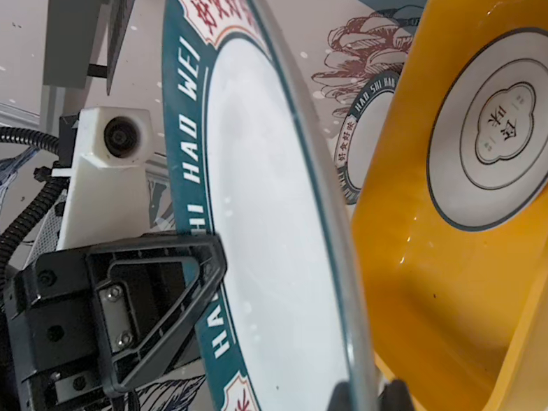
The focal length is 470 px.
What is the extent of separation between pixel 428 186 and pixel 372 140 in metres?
0.20

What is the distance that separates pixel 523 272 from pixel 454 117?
16.7 cm

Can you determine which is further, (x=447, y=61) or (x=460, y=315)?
(x=447, y=61)

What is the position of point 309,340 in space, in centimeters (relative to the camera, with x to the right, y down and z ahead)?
(1.2, 3.7, 14.6)

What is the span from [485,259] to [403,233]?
11.5 cm

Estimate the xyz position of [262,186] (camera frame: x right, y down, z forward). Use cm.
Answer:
(-0.2, -0.7, 16.2)

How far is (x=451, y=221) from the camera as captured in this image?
15.97 inches

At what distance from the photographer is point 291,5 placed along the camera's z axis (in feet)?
1.91

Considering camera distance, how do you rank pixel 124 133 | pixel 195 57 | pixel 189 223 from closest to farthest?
pixel 195 57
pixel 189 223
pixel 124 133

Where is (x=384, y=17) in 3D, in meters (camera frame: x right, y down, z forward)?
(0.139, -0.222, 0.558)

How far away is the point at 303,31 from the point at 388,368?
0.41 m

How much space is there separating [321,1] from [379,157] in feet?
0.71

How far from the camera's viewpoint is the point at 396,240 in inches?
19.39

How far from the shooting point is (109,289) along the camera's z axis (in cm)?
25.4

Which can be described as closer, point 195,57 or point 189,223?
point 195,57

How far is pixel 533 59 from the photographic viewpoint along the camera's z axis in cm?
35.6

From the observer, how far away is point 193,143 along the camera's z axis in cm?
20.8

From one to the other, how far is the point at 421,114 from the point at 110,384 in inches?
14.02

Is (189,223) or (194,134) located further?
(189,223)

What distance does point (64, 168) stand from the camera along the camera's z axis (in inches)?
11.25

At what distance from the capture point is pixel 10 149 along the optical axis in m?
0.92

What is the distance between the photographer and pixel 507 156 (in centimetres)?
36.6

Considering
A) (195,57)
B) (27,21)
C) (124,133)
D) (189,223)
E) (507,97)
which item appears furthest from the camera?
(27,21)
